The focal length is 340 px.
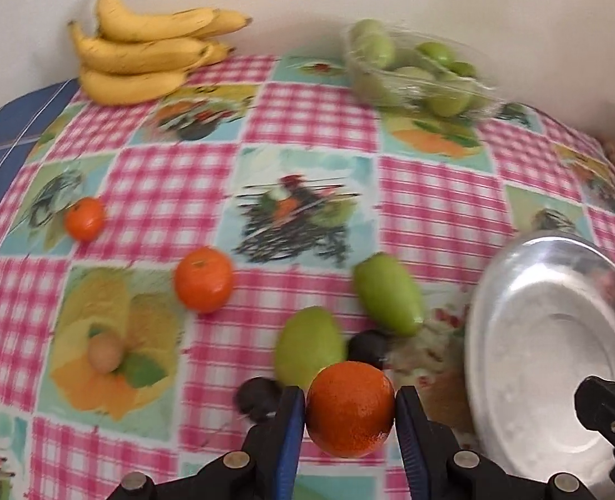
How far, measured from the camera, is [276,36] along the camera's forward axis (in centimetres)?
39.1

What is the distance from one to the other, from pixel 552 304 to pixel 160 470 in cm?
31.0

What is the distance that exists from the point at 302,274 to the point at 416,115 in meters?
0.237

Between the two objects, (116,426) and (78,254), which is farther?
(78,254)

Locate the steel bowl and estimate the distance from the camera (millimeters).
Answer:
[526, 327], 213 millimeters

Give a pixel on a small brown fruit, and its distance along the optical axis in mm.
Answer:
(105,352), 178 mm

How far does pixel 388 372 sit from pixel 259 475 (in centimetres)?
14.7

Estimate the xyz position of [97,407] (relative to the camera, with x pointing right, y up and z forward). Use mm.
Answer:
(-141, -93, 174)

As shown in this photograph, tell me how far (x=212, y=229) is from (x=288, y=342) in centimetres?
11.7

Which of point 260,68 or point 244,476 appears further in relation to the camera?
point 260,68

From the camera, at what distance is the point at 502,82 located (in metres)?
0.391

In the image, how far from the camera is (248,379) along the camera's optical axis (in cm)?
19.1

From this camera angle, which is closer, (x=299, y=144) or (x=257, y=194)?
(x=257, y=194)

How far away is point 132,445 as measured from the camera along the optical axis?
0.164m

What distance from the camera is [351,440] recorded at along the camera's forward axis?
9.9cm

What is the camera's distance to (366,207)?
264 mm

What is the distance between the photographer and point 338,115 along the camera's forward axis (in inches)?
13.03

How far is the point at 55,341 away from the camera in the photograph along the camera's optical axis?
0.196 meters

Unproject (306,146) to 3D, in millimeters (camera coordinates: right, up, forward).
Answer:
(-2, 93, 297)
